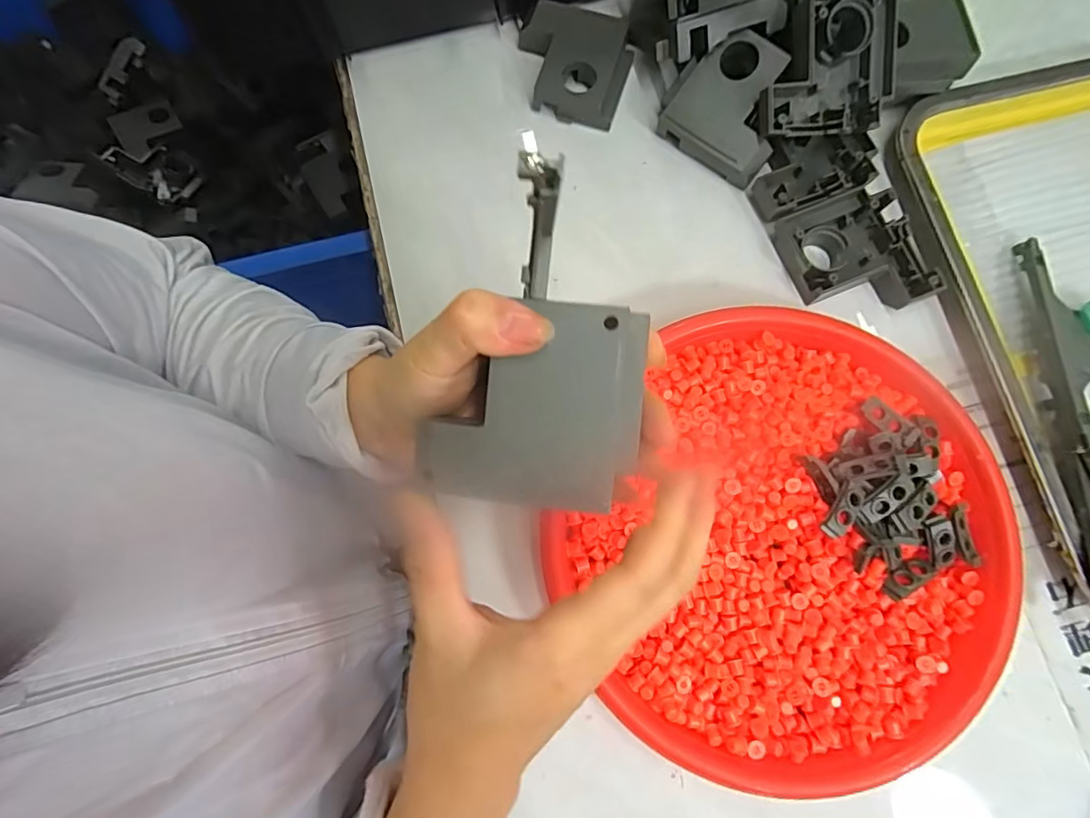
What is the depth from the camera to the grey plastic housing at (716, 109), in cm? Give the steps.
Edge pixels: (771, 42), (695, 160)
Real size across the view ~ 9.3 cm
Size in pixels = sqrt((771 - 695)**2 + (160 - 42)**2) = 140 px
Focal length ~ 520 px
Distance from the camera = focal length * real size / size in pixels = 520 * 9.3 / 140 = 34.5 cm
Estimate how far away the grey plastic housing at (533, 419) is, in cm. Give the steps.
Edge pixels: (421, 430), (640, 430)
Real size across the view ~ 7.8 cm
Size in pixels = 640 - 421 = 219 px
Distance from the camera = focal length * real size / size in pixels = 520 * 7.8 / 219 = 18.5 cm
